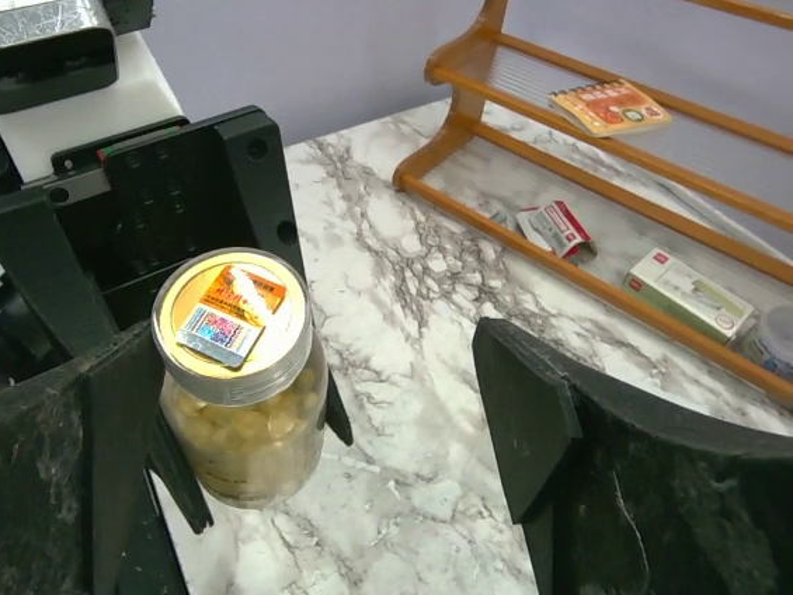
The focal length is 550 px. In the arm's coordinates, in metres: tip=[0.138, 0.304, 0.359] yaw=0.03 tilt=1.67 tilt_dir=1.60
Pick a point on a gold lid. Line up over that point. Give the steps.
Gold lid: pixel (280, 352)
Going straight down, the gripper lands at: (321, 361)
Gap right in the picture: about -0.009 m
Gap up in the picture: about -0.015 m
Picture right, in the arm's axes = (cos(yaw), sin(yaw)) = (cos(0.03), sin(0.03)) = (1.000, 0.030)
Picture up, in the arm's axes = (-sin(yaw), cos(yaw)) = (-0.030, 1.000)
Move = gap right * picture right + gap up * picture up = -0.009 * (1.000, 0.030) + (-0.015) * (-0.030, 1.000) = (-0.009, -0.015) m
Goal = tip + move = (0.138, 0.304) + (-0.009, -0.015) = (0.129, 0.289) m
Distance to move = sqrt((-0.009)^2 + (-0.015)^2) = 0.017 m
Lined up to begin with (within 0.02 m)? 0.017 < 0.02, so yes
